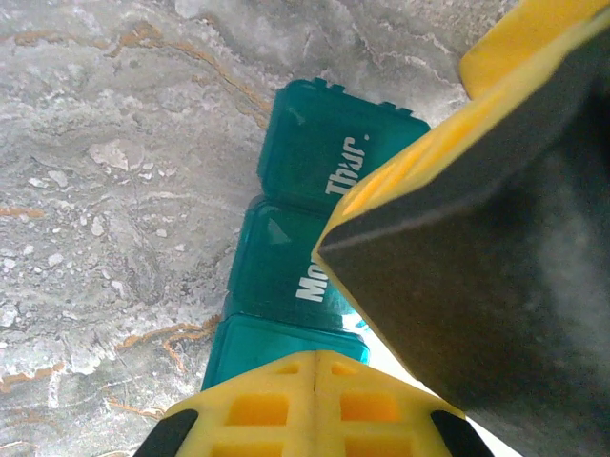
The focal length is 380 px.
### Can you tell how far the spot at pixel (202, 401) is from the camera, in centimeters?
6.5 cm.

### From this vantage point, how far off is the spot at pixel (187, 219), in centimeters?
11.1 cm.

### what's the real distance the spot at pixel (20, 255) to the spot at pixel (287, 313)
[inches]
3.2 in.

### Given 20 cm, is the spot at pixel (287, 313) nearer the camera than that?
Yes.

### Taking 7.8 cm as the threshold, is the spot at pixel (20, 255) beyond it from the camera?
Yes.

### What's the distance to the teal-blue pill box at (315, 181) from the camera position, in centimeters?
9.1 cm.

